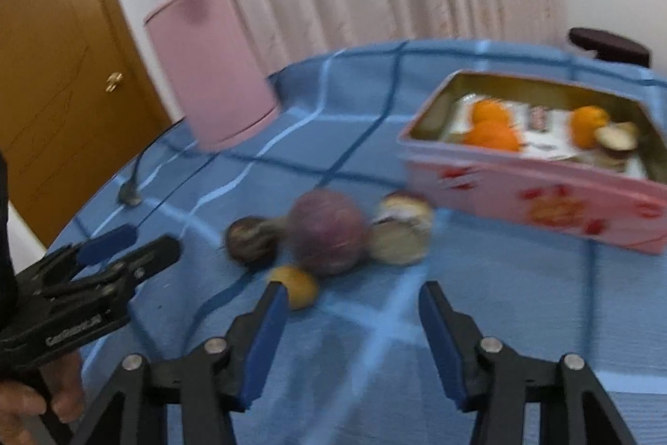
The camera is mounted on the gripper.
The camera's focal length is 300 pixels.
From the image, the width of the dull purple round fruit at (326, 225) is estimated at 42 millimetres.
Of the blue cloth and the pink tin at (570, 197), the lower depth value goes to the blue cloth.
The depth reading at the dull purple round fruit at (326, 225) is 145 millimetres.
